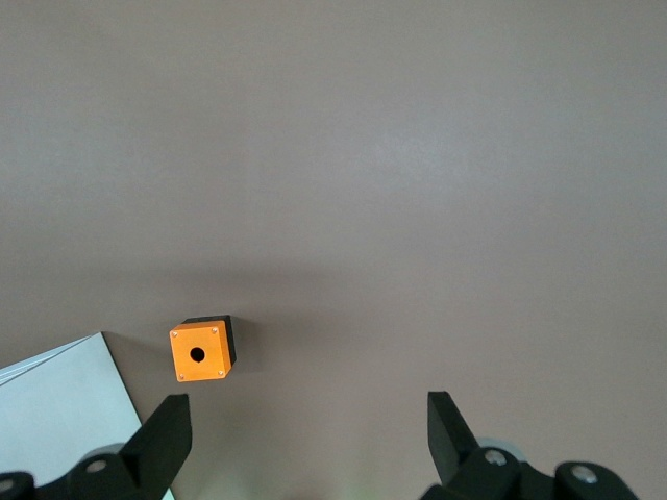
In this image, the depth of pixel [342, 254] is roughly 614mm.
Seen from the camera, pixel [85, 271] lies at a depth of 627mm.
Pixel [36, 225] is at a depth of 620mm.
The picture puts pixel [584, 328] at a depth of 619mm.
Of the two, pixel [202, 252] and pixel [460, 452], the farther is pixel [202, 252].
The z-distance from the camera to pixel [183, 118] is 595mm.
